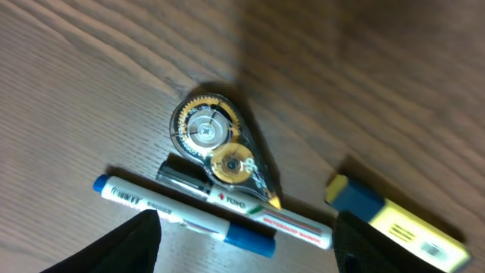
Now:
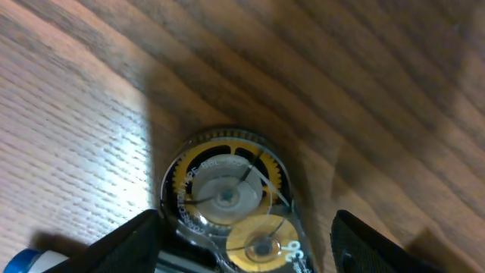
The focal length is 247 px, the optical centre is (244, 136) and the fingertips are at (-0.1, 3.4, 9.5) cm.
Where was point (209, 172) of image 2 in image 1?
[195, 118]
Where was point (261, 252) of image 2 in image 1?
[230, 166]
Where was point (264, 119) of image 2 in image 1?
[225, 87]
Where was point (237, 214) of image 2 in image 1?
[214, 142]
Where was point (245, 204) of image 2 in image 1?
[217, 136]
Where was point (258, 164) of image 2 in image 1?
[225, 114]
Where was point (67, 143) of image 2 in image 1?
[121, 111]
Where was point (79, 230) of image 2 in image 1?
[130, 164]
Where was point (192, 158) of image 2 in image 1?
[188, 111]
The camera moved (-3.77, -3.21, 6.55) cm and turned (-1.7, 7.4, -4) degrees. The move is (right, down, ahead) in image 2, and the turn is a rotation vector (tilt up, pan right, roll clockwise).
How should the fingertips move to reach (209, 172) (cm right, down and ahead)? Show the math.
Same point in image 1: (195, 118)
Lens distortion: small
Corrected for the turn = (195, 118) rotated by (1.7, -7.4, 4) degrees = (162, 105)
Disparity in y = 105 - 172 = -67 px
Pixels from centre = 105 - 136 = -31 px
Depth = (focal length * move down - pixels from centre * move ahead) / disparity = (247 * (-3.21) - (-31) * 6.55) / (-67) = (-792.87 - (-203.05)) / (-67) = -589.82 / (-67) = 8.8 cm
Right of the camera = (x - centre x) * depth / focal length = (209 - 244) * 8.8 / 247 = -1.2 cm
Down from the camera = (y - centre y) * depth / focal length = (172 - 136) * 8.8 / 247 = 1.3 cm
Offset = (right, down, depth) - fingertips = (-1.2, 1.3, 8.8) - (-0.1, 3.4, 9.5) = (-1.1, -2.1, -0.7) cm
Between the fingers? no
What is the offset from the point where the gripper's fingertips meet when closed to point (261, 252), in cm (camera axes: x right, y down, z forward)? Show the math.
Same point in image 1: (230, 166)
Lens distortion: small
Corrected for the turn = (230, 166) rotated by (1.7, -7.4, 4) degrees = (196, 157)
Disparity in y = 157 - 252 = -95 px
Pixels from centre = 157 - 136 = 21 px
Depth = (focal length * move down - pixels from centre * move ahead) / disparity = (247 * (-3.21) - 21 * 6.55) / (-95) = (-792.87 - 137.55) / (-95) = -930.42 / (-95) = 9.8 cm
Right of the camera = (x - centre x) * depth / focal length = (261 - 244) * 9.8 / 247 = 0.7 cm
Down from the camera = (y - centre y) * depth / focal length = (252 - 136) * 9.8 / 247 = 4.6 cm
Offset = (right, down, depth) - fingertips = (0.7, 4.6, 9.8) - (-0.1, 3.4, 9.5) = (0.8, 1.2, 0.3) cm
Between the fingers? maybe
